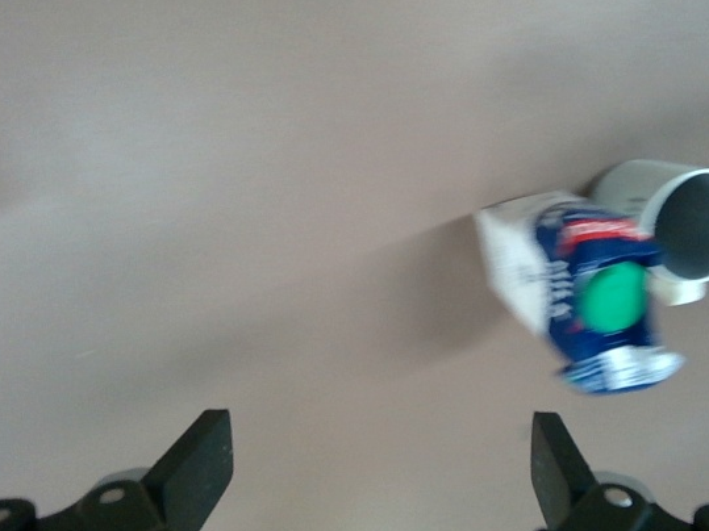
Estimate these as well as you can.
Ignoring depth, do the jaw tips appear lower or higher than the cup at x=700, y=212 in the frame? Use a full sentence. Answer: The jaw tips are lower in the frame.
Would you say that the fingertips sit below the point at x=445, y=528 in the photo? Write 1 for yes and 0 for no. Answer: 0.
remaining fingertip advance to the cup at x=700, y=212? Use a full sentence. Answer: The axial distance from the jaws to the cup at x=700, y=212 is 247mm.
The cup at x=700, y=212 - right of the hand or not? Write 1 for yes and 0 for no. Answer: 1
